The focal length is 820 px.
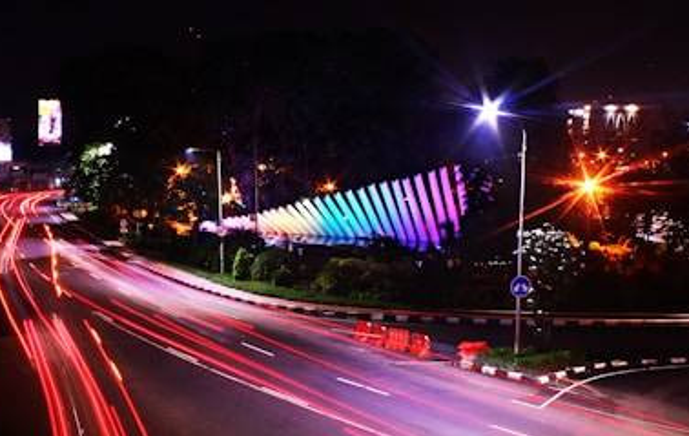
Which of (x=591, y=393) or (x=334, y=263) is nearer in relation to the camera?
(x=591, y=393)

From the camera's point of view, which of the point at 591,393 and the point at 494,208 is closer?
the point at 591,393

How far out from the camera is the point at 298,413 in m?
18.9

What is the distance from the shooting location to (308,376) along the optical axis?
73.9ft

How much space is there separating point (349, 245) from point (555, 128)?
19.6m

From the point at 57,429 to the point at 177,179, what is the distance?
5565 cm

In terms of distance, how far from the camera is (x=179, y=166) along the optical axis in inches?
2828

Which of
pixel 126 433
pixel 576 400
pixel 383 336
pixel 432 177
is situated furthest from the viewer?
pixel 432 177

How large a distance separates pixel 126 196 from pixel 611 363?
179 feet

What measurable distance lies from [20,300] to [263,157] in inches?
1099

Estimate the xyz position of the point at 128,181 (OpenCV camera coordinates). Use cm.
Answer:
(-1902, -323, 7236)

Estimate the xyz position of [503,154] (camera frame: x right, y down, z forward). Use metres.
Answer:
(8.99, -3.60, 45.98)

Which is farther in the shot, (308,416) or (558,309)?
(558,309)

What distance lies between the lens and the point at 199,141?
66.4 meters

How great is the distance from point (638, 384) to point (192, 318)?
16.8 metres

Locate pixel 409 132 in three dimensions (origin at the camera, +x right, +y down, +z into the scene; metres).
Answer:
(4.25, -5.62, 53.56)

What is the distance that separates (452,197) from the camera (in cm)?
4054

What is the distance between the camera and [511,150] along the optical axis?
47.4 metres

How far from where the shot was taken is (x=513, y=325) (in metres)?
30.8

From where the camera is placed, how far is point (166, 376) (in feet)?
72.9

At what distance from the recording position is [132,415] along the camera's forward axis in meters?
18.6

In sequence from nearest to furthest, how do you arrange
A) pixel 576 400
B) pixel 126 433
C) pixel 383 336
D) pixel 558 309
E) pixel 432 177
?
1. pixel 126 433
2. pixel 576 400
3. pixel 383 336
4. pixel 558 309
5. pixel 432 177

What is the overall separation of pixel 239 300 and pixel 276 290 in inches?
67.4
